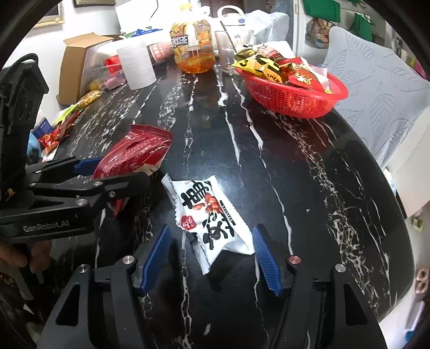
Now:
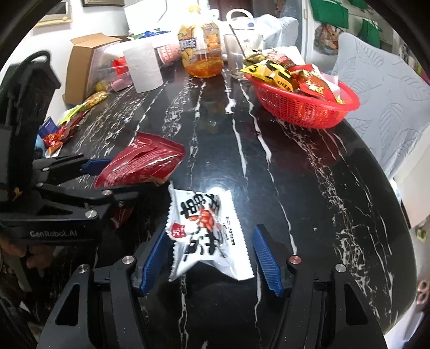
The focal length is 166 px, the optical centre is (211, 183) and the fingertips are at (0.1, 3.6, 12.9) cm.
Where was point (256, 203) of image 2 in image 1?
[250, 187]
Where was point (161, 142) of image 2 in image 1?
[152, 132]
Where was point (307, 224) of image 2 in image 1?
[299, 205]
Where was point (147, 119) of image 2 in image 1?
[141, 115]
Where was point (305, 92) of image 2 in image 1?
[294, 84]
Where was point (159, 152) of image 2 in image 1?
[149, 140]
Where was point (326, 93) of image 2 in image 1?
[314, 84]
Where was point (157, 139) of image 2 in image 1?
[148, 129]
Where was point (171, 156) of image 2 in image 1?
[160, 143]
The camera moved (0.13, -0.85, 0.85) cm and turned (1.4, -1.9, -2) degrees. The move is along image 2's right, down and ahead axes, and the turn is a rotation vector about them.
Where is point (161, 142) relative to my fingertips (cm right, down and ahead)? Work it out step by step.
In image 1: (152, 132)
Lens distortion: small
With the camera's turn undone = (152, 132) rotated by (-1.4, 1.9, 2) degrees = (160, 135)
Shift in y = 135 - 142 = -7 px, too small to triangulate
Estimated depth ≈ 13.1 cm
Right of the camera ≈ -4.2 cm
Down from the camera ≈ -3.4 cm
From the fingertips = (right, down, depth) - fingertips = (-4.2, -3.4, 13.1) - (0.1, 3.6, 12.9) = (-4.3, -7.0, 0.2) cm
If I closed now, would that point be between the fingertips? no
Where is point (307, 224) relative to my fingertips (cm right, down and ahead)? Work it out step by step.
In image 1: (299, 205)
Lens distortion: too large to triangulate
Estimated depth ≈ 12.2 cm
Right of the camera ≈ 8.2 cm
Down from the camera ≈ 3.5 cm
From the fingertips = (right, down, depth) - fingertips = (8.2, 3.5, 12.2) - (0.1, 3.6, 12.9) = (8.1, -0.1, -0.7) cm
If I closed now, would that point be between the fingertips? no
